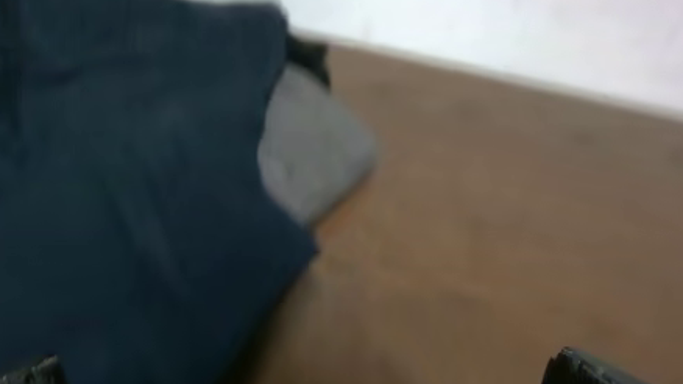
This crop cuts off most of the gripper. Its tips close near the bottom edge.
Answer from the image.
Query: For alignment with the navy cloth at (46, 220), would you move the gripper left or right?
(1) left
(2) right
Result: (1)
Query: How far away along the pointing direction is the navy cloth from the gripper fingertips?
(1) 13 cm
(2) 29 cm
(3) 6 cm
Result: (1)
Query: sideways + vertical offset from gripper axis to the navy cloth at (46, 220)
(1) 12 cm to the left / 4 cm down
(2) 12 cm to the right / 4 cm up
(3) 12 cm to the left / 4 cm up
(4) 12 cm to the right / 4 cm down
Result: (1)
